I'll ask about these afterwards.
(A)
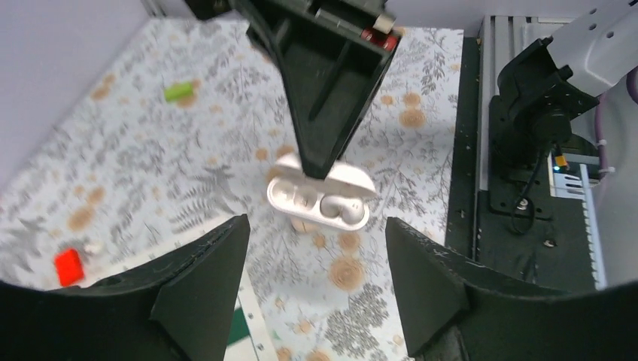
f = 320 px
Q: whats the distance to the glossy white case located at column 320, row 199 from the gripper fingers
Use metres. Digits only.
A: 0.056
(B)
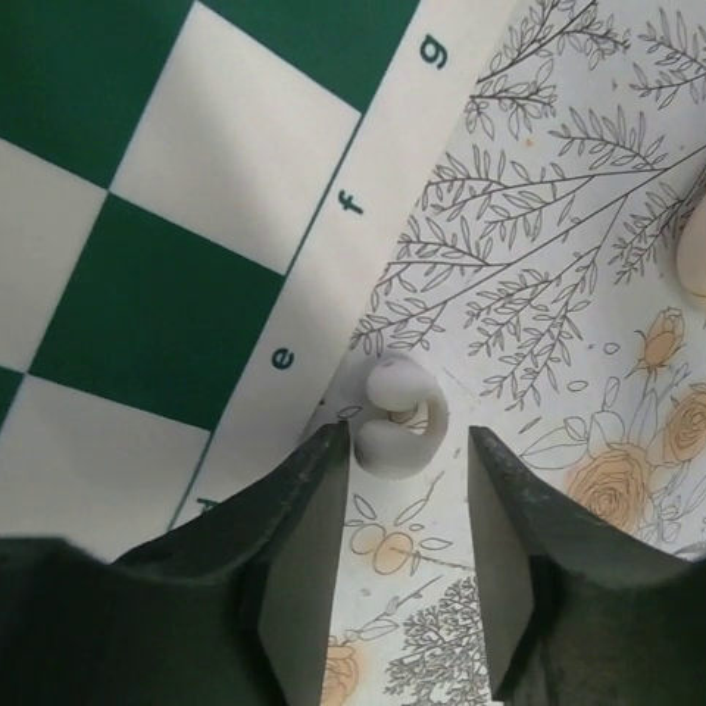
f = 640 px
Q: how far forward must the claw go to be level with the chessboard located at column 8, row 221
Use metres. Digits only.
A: 0.006
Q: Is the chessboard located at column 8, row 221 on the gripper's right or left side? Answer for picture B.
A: left
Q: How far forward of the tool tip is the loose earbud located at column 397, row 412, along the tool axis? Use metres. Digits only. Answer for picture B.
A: 0.008
